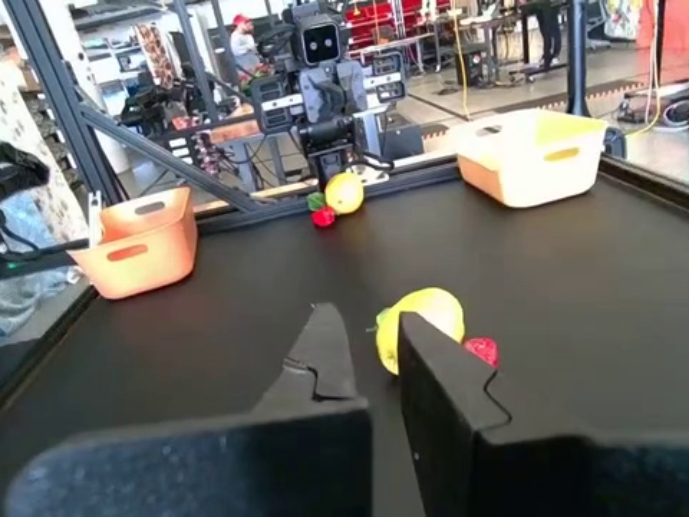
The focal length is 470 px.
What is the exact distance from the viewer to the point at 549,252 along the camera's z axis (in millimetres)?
472

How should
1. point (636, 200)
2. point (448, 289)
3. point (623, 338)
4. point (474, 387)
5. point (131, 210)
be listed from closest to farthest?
point (474, 387), point (623, 338), point (448, 289), point (636, 200), point (131, 210)

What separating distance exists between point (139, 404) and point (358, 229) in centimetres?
35.4

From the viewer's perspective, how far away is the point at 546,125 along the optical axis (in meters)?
0.695

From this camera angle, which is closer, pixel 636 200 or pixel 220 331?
pixel 220 331

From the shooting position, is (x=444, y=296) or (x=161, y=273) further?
(x=161, y=273)

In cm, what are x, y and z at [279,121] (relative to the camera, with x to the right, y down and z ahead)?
(-8.1, -17.0, 57.7)

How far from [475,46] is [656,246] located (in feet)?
14.965

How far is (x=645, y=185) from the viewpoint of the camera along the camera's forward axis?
0.553m

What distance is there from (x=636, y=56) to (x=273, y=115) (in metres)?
4.594

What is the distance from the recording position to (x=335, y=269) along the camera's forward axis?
21.19 inches

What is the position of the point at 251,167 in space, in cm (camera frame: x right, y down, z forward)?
(-44.1, -43.3, 221.3)

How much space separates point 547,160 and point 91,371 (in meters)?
0.545

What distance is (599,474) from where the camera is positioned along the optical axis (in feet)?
0.133

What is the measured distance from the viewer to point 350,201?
68.0 centimetres

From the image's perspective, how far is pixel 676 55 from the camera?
142.86 inches

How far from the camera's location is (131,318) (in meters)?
0.536

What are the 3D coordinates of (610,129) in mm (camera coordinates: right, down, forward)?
(391, -189, 683)

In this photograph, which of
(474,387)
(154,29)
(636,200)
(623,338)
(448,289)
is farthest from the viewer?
(154,29)

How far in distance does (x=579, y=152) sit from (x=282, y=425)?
1.953ft

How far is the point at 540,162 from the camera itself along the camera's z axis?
1.800ft

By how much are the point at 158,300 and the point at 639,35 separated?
4.714 metres

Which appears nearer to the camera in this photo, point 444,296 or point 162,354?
point 444,296
